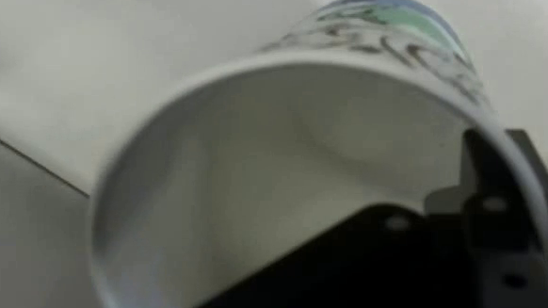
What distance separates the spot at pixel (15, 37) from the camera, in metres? 0.340 m.
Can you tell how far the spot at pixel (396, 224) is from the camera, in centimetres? 11.9 cm.
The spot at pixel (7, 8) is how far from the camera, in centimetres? 33.4 cm.
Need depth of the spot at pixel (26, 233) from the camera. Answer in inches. 12.6 in.
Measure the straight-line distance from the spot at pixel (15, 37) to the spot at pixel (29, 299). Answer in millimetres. 123 mm.
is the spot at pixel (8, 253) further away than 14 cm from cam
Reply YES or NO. YES.
